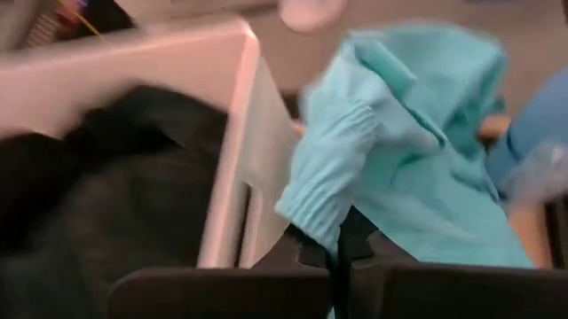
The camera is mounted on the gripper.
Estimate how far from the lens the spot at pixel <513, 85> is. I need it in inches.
Approximately 12.6 in.

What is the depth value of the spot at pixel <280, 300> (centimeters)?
Approximately 3.4 cm.

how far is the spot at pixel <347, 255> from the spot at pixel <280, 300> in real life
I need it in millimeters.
Approximately 35 mm.

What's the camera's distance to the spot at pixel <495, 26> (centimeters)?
Approximately 35.3 cm.

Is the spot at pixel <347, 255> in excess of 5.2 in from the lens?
No.

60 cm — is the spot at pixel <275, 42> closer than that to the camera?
Yes.

